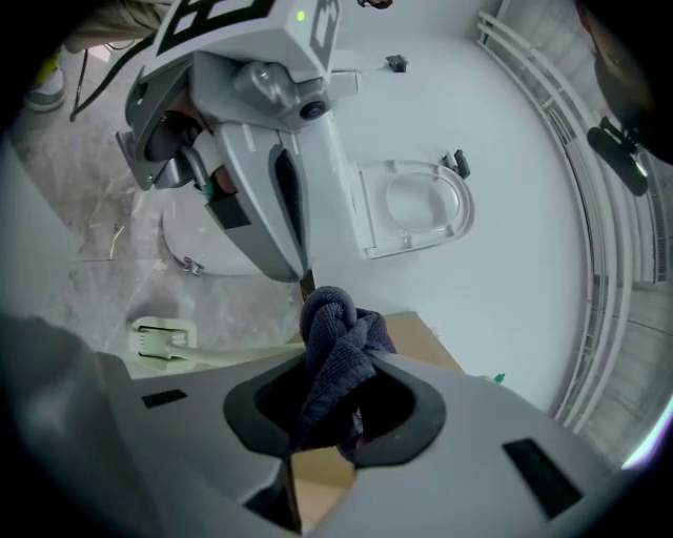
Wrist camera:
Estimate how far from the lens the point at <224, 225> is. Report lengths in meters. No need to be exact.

0.07 meters.

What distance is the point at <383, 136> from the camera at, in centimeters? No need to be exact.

78 centimeters.

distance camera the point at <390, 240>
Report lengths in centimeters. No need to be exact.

55 centimeters.

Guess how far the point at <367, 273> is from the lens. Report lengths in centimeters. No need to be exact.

85 centimeters.

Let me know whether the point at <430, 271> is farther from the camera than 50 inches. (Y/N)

N.

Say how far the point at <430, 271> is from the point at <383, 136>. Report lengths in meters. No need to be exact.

0.85 meters.

